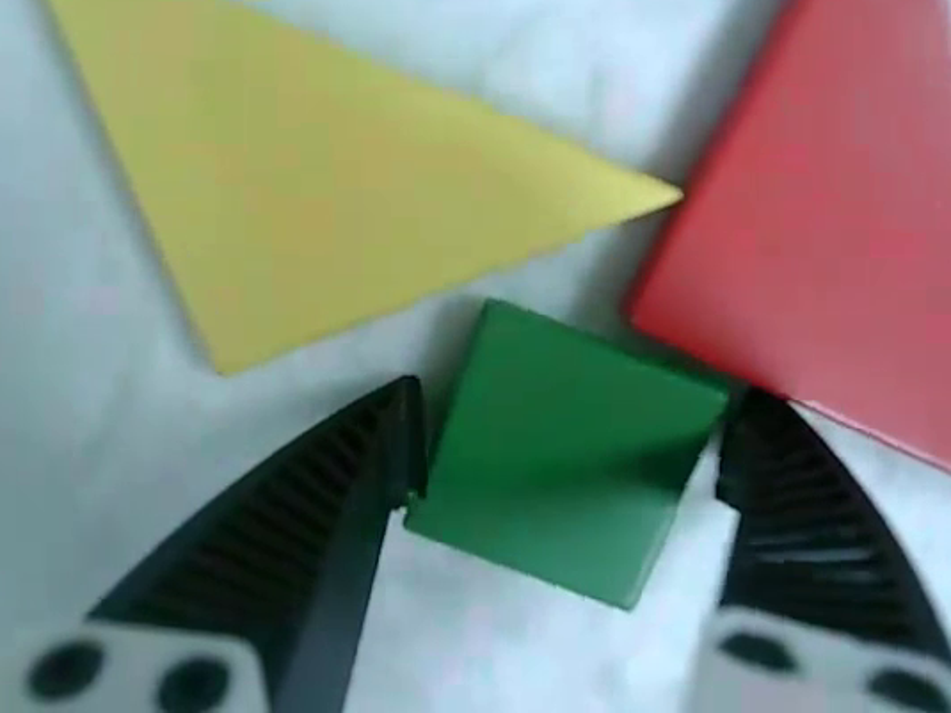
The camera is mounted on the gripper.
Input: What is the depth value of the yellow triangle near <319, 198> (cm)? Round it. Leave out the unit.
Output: 12
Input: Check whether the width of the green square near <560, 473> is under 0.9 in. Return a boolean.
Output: false
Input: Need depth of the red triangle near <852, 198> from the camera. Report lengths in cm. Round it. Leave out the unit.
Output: 11
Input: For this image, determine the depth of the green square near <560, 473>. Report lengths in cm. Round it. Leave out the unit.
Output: 12
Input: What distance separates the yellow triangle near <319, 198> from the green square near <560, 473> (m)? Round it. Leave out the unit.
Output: 0.05
